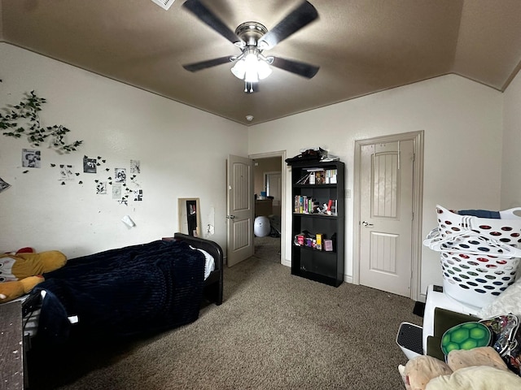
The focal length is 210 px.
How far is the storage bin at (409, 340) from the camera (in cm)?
167.3
